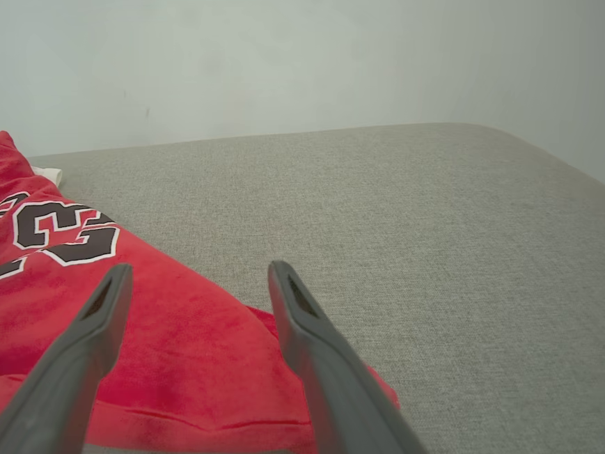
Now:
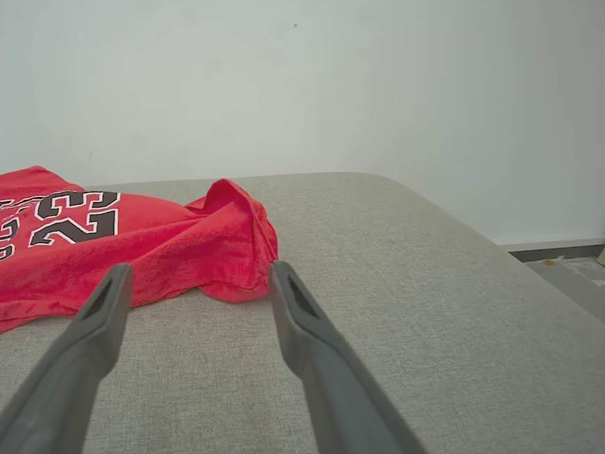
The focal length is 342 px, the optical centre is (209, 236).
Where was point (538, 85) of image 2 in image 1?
out of view
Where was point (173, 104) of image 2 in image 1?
[237, 49]
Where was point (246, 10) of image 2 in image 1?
out of view
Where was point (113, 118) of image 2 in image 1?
[172, 69]
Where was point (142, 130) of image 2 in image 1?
[202, 82]
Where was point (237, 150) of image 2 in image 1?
[309, 101]
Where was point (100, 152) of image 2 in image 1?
[158, 109]
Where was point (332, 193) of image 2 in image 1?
[437, 148]
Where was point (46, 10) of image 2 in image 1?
out of view
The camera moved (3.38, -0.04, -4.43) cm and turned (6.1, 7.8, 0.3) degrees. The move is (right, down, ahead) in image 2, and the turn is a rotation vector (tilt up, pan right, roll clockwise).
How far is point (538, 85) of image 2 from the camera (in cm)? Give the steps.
Match in image 1: out of view, so can't triangulate
Estimated depth ≈ 66.5 cm
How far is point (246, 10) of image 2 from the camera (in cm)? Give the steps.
Match in image 1: out of view, so can't triangulate
Estimated depth ≈ 56.6 cm
